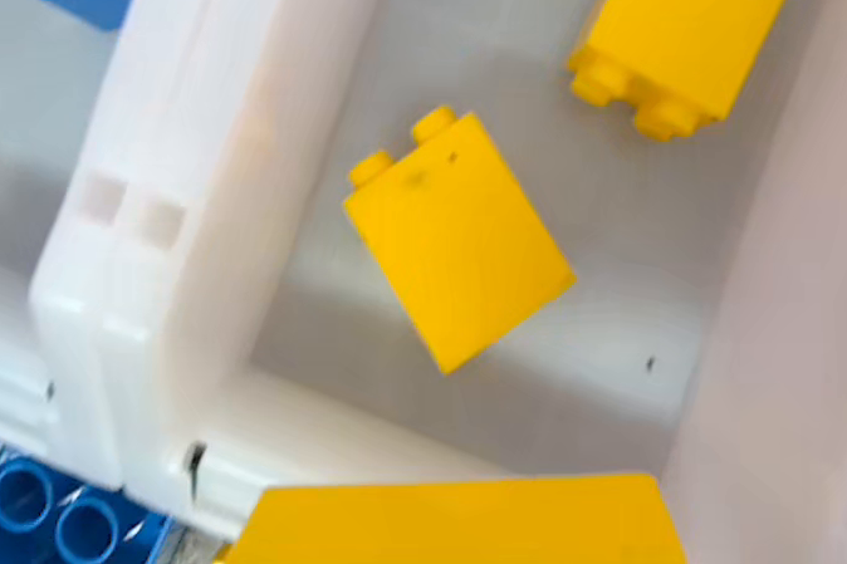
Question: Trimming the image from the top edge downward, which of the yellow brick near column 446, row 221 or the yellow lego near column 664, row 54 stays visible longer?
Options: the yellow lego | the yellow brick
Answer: the yellow brick

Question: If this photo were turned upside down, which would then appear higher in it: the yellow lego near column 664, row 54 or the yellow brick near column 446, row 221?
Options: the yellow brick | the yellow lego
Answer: the yellow brick

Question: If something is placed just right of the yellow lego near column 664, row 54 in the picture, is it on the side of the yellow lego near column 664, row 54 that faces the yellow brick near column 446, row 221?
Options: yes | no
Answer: no

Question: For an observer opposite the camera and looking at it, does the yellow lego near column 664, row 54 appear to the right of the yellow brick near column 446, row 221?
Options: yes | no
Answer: no

